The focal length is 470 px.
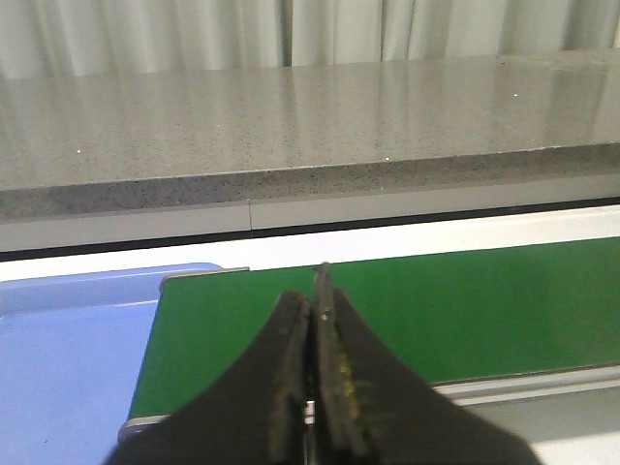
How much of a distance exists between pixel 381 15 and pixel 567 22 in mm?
450

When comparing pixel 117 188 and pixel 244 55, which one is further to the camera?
pixel 244 55

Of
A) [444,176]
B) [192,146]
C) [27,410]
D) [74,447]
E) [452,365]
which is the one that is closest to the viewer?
[452,365]

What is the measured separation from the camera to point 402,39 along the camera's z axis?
43.25 inches

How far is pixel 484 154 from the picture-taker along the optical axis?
59.6 cm

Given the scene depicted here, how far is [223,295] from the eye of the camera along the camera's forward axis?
407mm

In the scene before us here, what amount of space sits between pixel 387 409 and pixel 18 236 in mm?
629

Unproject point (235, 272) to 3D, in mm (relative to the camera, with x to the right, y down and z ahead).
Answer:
(-69, 56, 435)

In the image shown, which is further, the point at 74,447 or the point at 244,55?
the point at 244,55

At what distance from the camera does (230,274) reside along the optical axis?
1.421 feet

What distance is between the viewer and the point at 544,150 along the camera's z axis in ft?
1.980

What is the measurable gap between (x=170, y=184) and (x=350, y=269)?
256mm

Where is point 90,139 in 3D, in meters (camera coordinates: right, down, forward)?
(-0.318, -0.103, 0.692)

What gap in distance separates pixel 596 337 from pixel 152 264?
45.6 centimetres

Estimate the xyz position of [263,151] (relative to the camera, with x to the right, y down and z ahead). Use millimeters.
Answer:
(-62, -79, 633)

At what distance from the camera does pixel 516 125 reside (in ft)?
2.253

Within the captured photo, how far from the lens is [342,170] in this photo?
58.5 cm

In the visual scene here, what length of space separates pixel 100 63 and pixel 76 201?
0.637 m

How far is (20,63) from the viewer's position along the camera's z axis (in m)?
1.050

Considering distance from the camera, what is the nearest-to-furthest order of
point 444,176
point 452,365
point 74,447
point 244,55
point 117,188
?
point 452,365 < point 74,447 < point 117,188 < point 444,176 < point 244,55

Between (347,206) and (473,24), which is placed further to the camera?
(473,24)

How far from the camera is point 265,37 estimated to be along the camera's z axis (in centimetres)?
106.1

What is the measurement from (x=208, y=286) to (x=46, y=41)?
922 millimetres
